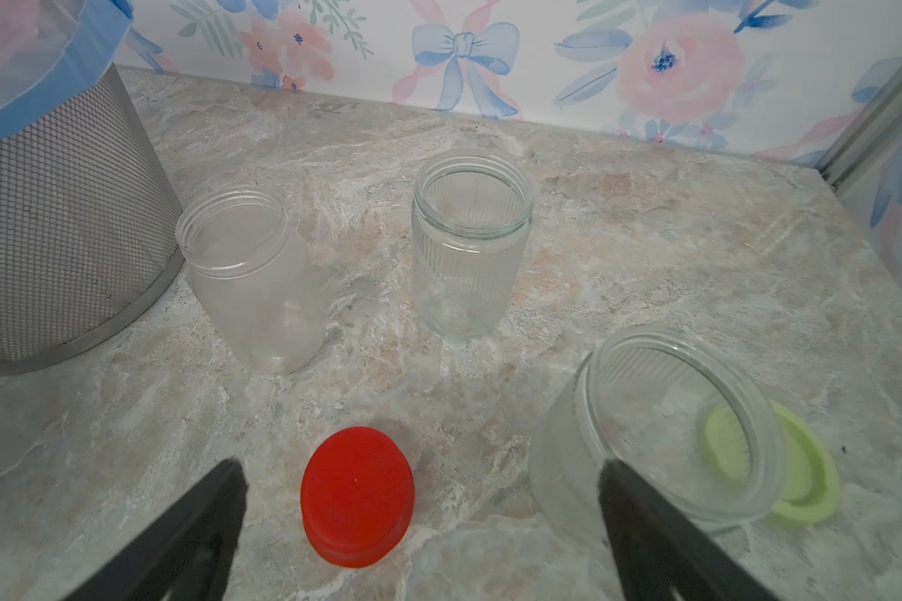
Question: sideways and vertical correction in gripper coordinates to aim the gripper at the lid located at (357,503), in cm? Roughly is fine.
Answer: Left 4 centimeters; down 14 centimeters.

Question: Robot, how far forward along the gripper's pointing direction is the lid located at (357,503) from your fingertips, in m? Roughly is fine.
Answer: 0.08 meters.

